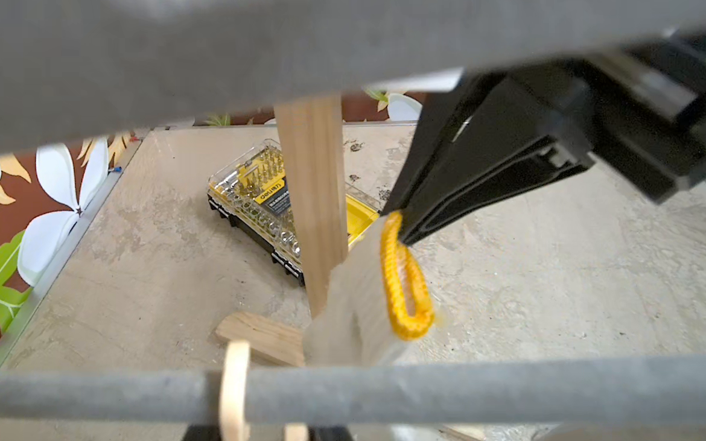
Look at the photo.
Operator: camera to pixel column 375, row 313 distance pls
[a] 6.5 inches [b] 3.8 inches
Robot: [a] 6.5 inches
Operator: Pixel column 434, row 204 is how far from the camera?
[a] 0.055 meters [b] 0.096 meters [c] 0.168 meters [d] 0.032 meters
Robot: [c] 0.168 meters
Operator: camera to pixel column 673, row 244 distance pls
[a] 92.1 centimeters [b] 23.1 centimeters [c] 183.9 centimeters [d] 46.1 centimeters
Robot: [d] 46.1 centimeters
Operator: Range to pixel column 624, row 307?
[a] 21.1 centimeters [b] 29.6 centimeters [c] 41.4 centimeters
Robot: [c] 41.4 centimeters
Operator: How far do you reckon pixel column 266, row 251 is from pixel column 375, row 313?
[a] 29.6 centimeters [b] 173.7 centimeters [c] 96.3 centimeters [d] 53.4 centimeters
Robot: [a] 29.6 centimeters
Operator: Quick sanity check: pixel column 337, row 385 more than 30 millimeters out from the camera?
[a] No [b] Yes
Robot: [b] Yes
